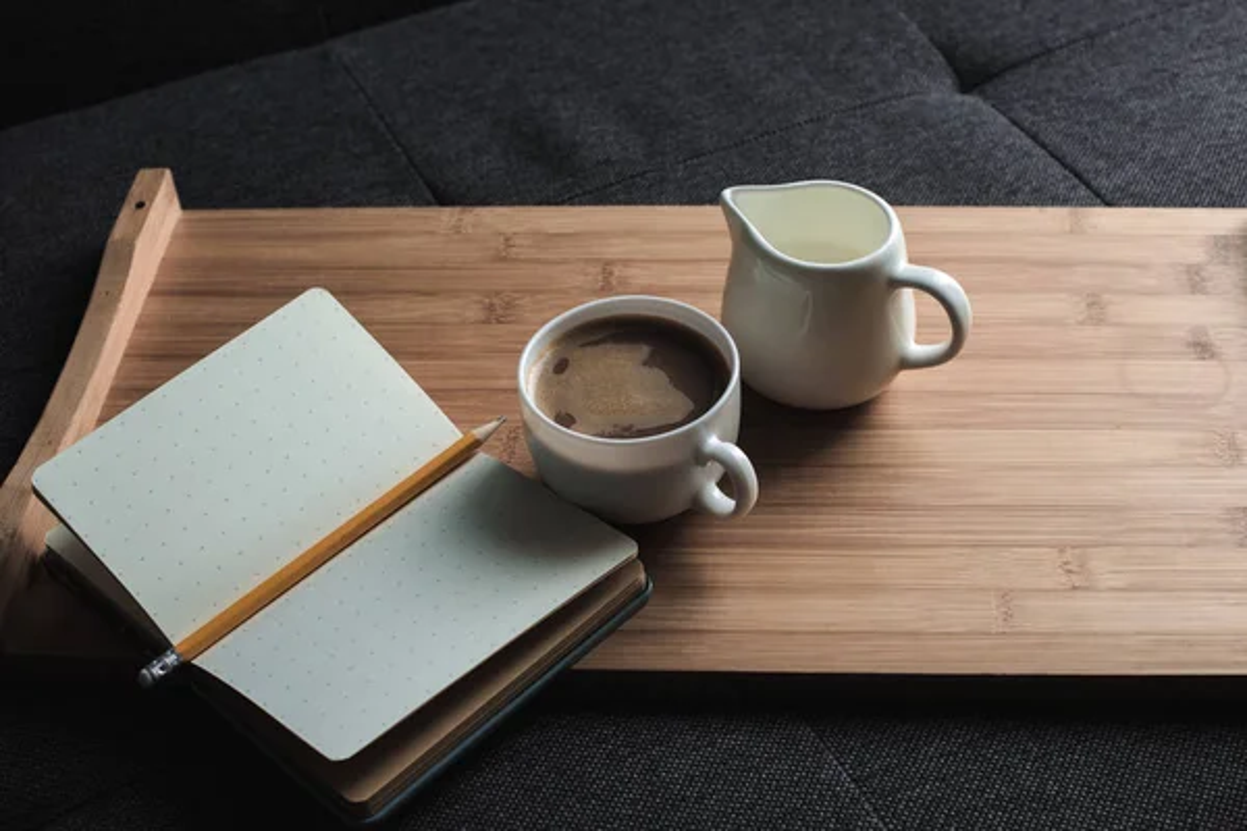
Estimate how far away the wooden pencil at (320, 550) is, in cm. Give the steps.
Edge pixels: (139, 684), (504, 419)
Actual size across the line of sight ≈ 24.8 cm
Apparent size = √((504 − 139)² + (684 − 419)²) = 451 px
Focal length ≈ 1440 px
Distance = focal length × actual size ÷ apparent size = 1440 × 24.8 ÷ 451 = 79.2 cm
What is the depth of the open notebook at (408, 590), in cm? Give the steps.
Edge pixels: (161, 386), (512, 710)
Actual size across the line of sight ≈ 26.5 cm
Apparent size = √((512 − 161)² + (710 − 386)²) = 478 px
Distance = focal length × actual size ÷ apparent size = 1440 × 26.5 ÷ 478 = 79.8 cm
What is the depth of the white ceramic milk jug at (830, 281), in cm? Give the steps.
Edge pixels: (720, 309), (972, 311)
Actual size across the line of sight ≈ 15.2 cm
Apparent size = √((972 − 720)² + (311 − 309)²) = 252 px
Distance = focal length × actual size ÷ apparent size = 1440 × 15.2 ÷ 252 = 86.9 cm
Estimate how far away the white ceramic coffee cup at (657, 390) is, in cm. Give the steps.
Edge pixels: (520, 409), (741, 409)
Actual size across the line of sight ≈ 12.3 cm
Apparent size = 741 − 520 = 221 px
Distance = focal length × actual size ÷ apparent size = 1440 × 12.3 ÷ 221 = 80.1 cm
